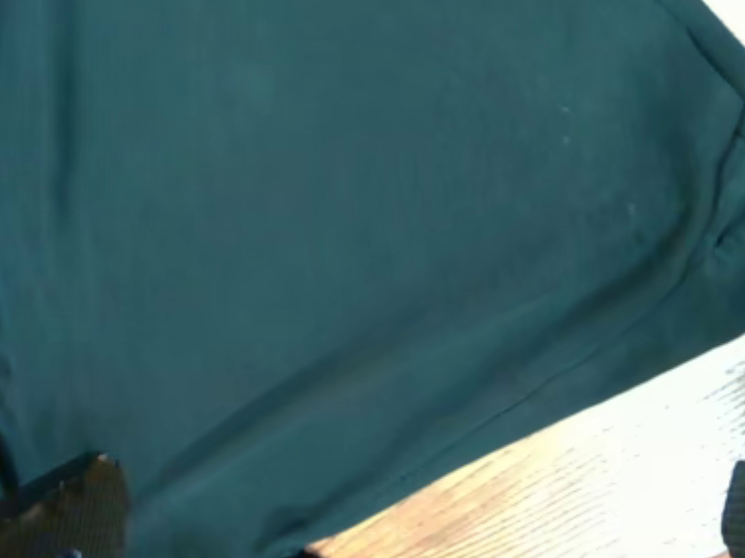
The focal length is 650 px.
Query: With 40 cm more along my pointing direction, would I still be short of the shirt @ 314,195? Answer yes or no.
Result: no
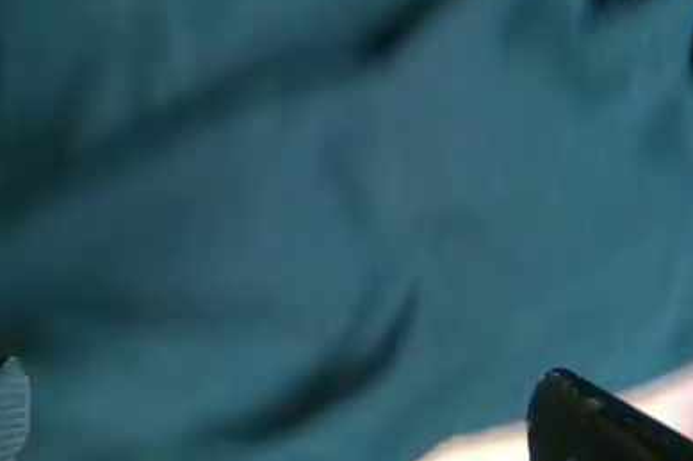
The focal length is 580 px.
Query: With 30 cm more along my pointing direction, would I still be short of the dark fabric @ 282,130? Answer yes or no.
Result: no
